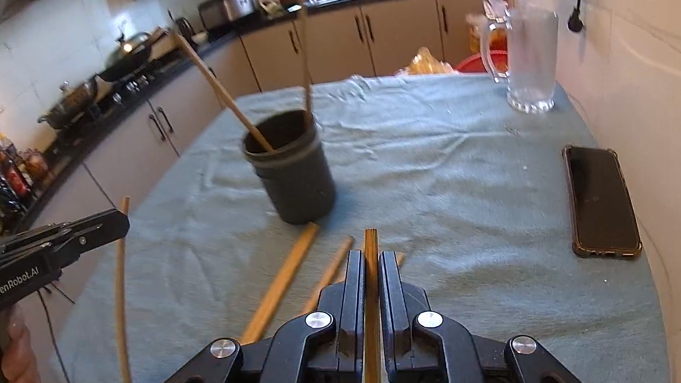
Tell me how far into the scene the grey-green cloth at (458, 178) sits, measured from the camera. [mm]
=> That's 337 mm.
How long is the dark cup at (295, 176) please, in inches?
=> About 4.8 in.
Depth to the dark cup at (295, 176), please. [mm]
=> Close to 288 mm.
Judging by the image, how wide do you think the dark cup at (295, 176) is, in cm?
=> 7.0 cm, roughly.
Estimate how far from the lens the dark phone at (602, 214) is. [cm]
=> Around 24.0 cm.
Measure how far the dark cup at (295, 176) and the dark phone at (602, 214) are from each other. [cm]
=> The distance is about 31.3 cm.
